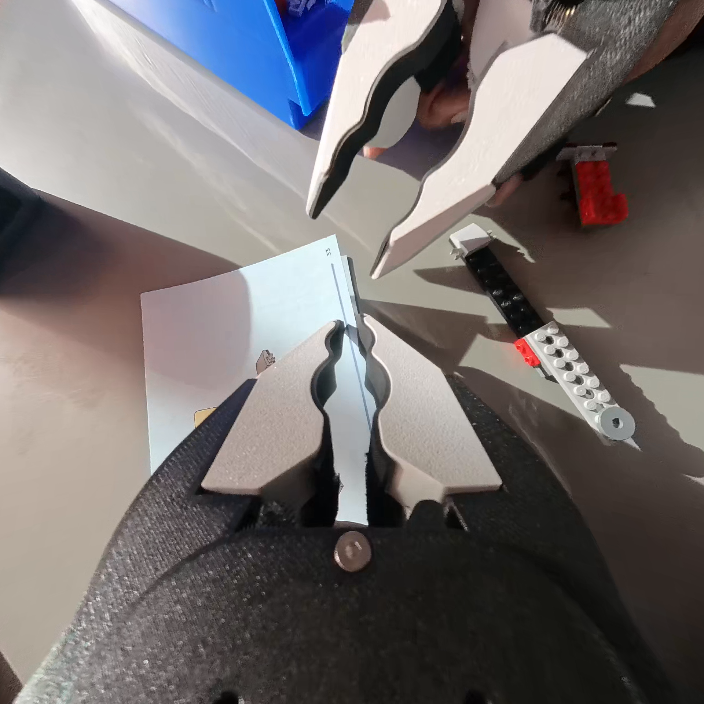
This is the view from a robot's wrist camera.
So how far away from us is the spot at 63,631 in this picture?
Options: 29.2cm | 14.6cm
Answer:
14.6cm
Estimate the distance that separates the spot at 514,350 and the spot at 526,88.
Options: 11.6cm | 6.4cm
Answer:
11.6cm
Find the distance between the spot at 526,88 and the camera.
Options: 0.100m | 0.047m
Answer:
0.100m
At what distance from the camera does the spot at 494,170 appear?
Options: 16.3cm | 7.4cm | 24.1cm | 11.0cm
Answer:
11.0cm
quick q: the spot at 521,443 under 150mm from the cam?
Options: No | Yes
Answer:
Yes
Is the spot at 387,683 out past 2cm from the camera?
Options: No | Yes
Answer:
Yes
